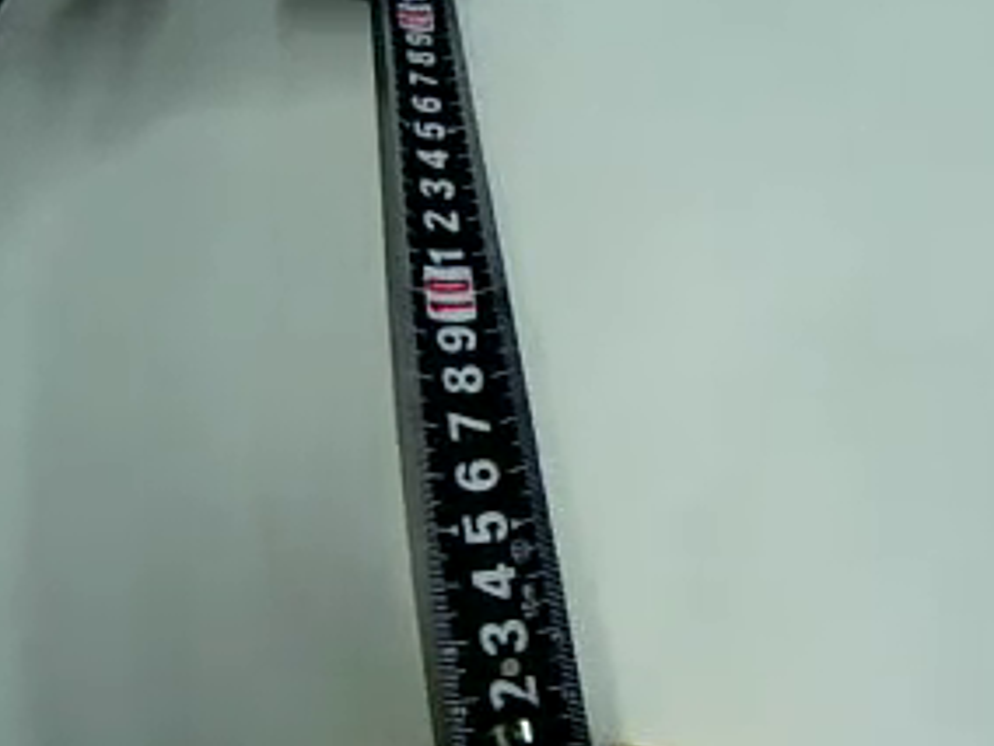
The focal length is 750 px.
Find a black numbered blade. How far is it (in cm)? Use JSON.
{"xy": [491, 597], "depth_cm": 12.6}
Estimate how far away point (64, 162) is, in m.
0.191
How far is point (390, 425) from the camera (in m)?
0.152
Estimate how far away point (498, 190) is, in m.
0.175
